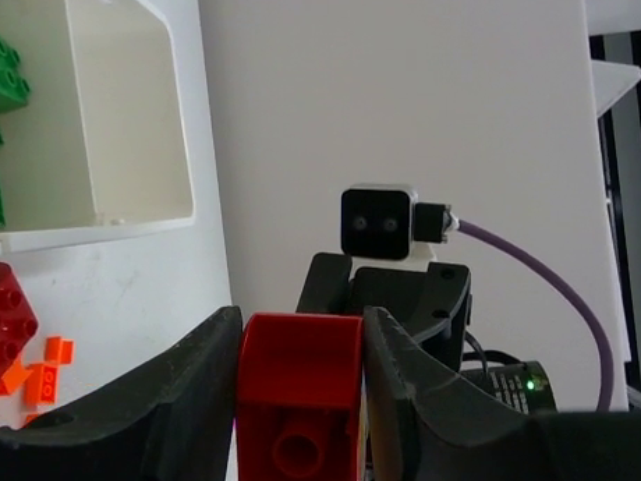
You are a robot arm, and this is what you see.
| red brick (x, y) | 301,424 |
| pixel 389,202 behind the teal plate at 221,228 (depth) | Not in frame |
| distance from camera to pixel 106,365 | 0.415 m |
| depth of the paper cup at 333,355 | Not visible |
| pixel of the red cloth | Not in view |
